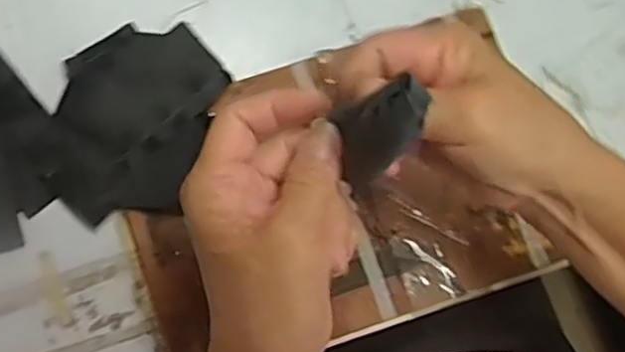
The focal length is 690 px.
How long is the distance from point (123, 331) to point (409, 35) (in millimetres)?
258

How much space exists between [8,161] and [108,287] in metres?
0.106

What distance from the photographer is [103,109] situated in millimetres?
432

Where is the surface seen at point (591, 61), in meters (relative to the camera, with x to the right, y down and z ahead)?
(0.186, -0.079, 0.506)

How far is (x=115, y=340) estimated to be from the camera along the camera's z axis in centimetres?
42.8

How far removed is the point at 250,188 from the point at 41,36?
0.251 m

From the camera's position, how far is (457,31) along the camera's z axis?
0.310m

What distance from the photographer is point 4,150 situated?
42.9 cm

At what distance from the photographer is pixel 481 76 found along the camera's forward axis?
1.012 ft

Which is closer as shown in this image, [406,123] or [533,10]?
[406,123]

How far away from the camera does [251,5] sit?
1.585 feet

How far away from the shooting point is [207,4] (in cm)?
47.6

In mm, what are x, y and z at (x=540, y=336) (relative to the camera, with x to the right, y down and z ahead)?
(154, 111, 513)

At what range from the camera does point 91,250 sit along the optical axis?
0.435 meters

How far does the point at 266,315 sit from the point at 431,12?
321 millimetres

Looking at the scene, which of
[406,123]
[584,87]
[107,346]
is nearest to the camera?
[406,123]

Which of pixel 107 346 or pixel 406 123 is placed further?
pixel 107 346

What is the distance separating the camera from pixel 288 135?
0.973 feet

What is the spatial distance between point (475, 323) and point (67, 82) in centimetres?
33.0

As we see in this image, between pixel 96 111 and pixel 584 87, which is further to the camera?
pixel 584 87

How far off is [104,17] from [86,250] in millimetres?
159

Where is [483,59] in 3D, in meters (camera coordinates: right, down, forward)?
(0.071, -0.050, 0.310)

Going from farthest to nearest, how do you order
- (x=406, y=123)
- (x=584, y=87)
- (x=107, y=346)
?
1. (x=584, y=87)
2. (x=107, y=346)
3. (x=406, y=123)
